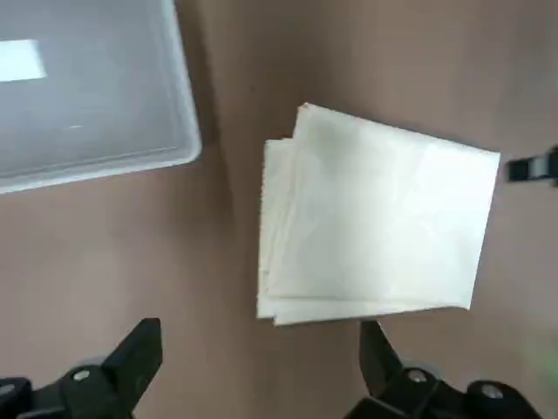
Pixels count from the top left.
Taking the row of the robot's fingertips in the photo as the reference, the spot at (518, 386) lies below it.
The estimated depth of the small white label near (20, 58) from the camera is 0.337 m.
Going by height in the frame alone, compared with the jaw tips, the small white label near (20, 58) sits higher.
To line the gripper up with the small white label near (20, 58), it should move 0.256 m left and 0.182 m up.
